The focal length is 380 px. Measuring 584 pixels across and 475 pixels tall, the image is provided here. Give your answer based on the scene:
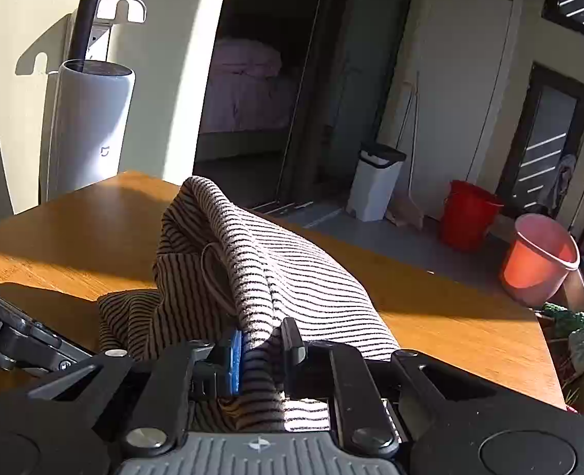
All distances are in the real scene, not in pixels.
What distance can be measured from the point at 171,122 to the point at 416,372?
882 mm

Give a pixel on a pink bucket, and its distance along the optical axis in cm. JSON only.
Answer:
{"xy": [538, 259], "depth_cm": 146.4}

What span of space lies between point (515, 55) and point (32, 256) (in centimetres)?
236.8

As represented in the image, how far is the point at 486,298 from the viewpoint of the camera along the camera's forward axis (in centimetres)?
41.1

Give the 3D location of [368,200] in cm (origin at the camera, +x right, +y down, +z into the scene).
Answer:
(38.9, -18.5, 190.6)

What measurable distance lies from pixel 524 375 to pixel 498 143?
80.41 inches

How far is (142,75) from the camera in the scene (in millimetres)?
711

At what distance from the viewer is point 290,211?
176.7cm

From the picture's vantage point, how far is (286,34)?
1.933 metres

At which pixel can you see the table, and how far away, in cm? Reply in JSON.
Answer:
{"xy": [451, 318], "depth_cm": 35.9}

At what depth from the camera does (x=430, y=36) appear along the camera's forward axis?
193.8 cm

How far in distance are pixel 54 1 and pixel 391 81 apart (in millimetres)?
2047

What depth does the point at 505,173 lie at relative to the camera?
77.96 inches

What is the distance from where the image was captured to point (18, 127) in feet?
1.705

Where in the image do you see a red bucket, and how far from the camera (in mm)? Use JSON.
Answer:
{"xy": [466, 215], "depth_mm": 1859}

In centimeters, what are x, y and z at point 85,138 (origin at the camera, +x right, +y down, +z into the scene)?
(-26.0, -12.7, 42.2)

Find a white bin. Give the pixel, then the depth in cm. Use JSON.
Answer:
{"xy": [376, 182], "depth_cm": 186.3}

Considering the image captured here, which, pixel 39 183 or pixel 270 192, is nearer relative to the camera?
pixel 39 183

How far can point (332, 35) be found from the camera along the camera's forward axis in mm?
1428

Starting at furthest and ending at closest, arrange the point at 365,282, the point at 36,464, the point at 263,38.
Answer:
the point at 263,38 → the point at 365,282 → the point at 36,464

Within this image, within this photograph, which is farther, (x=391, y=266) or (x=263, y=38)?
(x=263, y=38)
